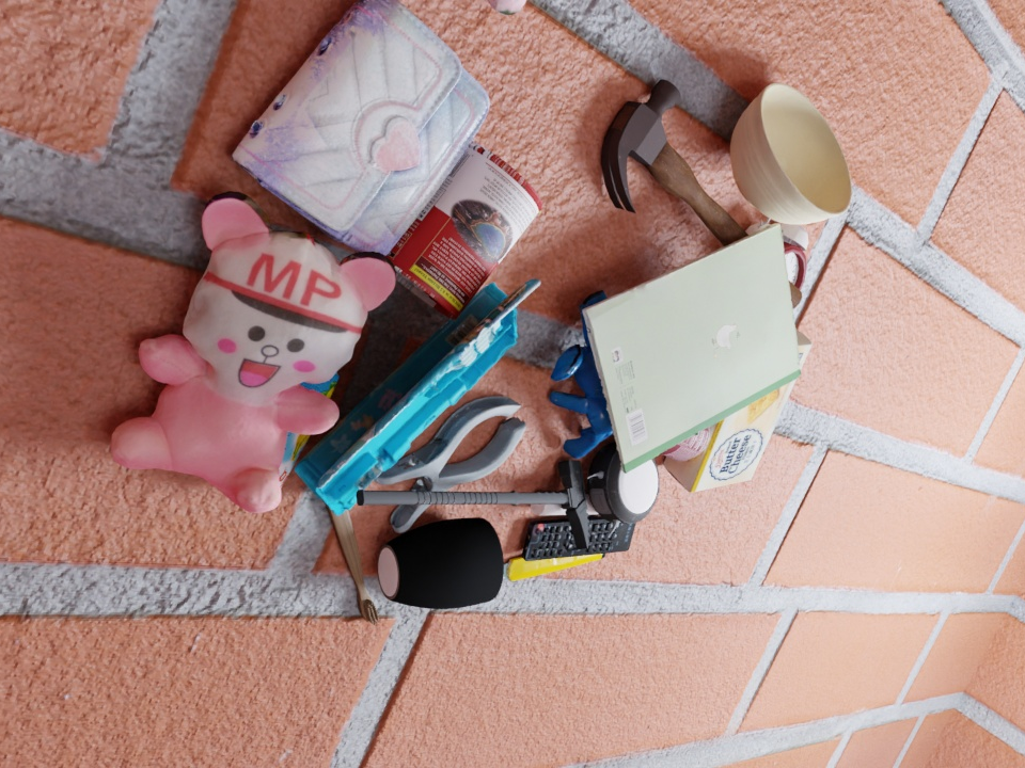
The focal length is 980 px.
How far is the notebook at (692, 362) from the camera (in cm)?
100.3
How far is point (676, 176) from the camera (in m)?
0.983
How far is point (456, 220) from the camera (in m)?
0.738
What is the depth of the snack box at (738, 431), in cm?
114.6
